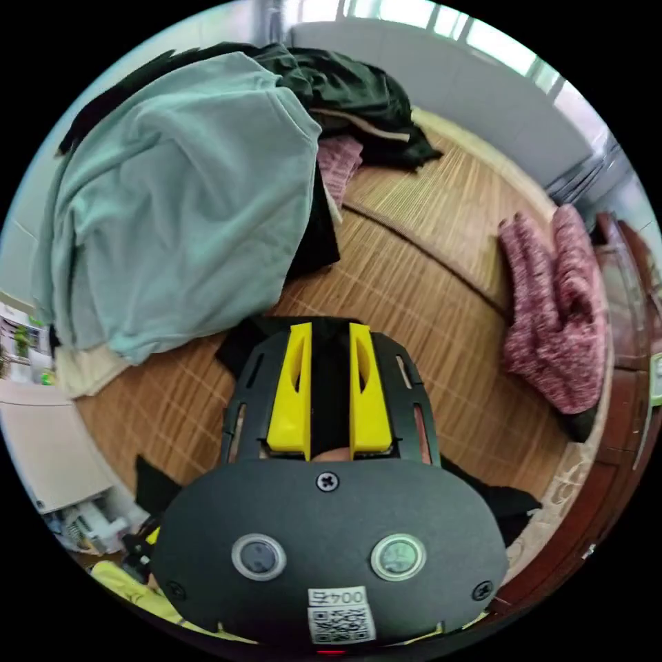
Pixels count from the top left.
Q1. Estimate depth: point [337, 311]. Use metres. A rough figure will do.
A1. Estimated at 0.13 m.

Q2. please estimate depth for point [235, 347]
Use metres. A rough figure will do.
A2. I'd say 0.12 m.

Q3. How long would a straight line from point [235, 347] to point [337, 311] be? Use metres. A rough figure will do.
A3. 0.07 m

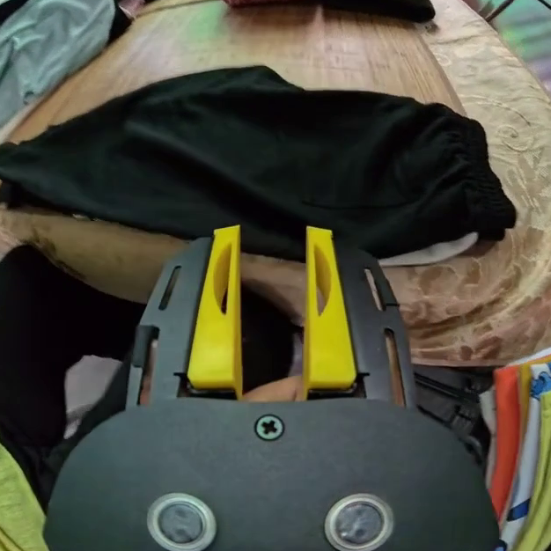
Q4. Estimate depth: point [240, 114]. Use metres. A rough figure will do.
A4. Estimated at 0.33 m.

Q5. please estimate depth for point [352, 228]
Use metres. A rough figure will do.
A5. I'd say 0.28 m.

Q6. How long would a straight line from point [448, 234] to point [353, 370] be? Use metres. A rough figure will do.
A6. 0.29 m

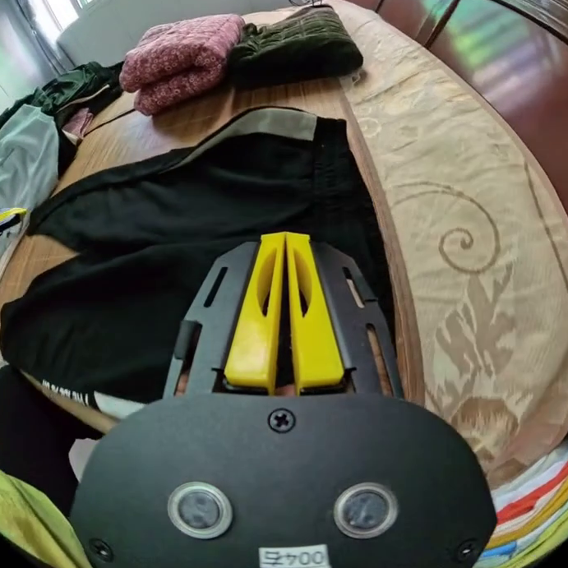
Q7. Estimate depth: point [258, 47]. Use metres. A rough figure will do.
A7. Estimated at 0.41 m.

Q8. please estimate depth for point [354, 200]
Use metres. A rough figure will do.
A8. I'd say 0.29 m.

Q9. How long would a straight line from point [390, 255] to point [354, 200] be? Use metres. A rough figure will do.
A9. 0.09 m

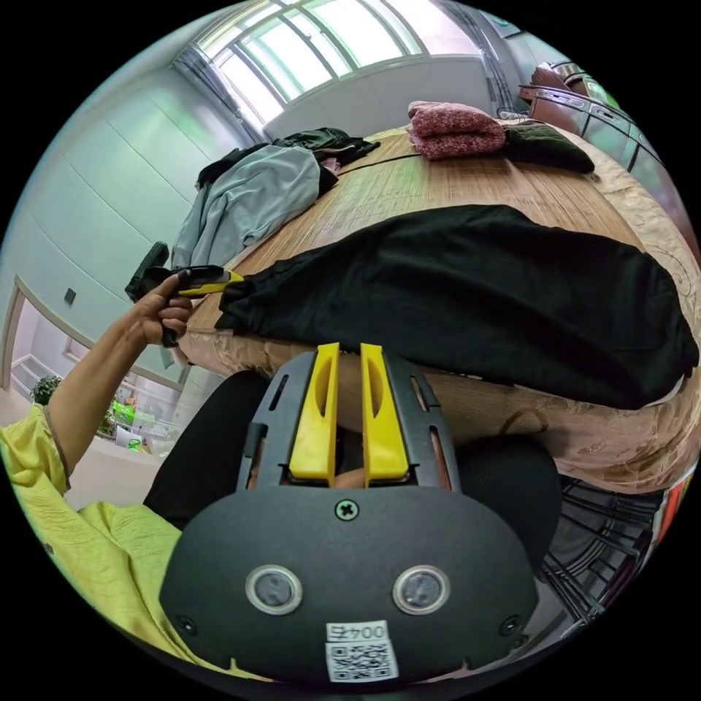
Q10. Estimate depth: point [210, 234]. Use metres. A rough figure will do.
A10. Estimated at 0.69 m.

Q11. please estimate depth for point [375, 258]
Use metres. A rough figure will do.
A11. I'd say 0.34 m.

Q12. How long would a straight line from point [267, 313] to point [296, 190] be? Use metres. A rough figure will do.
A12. 0.62 m

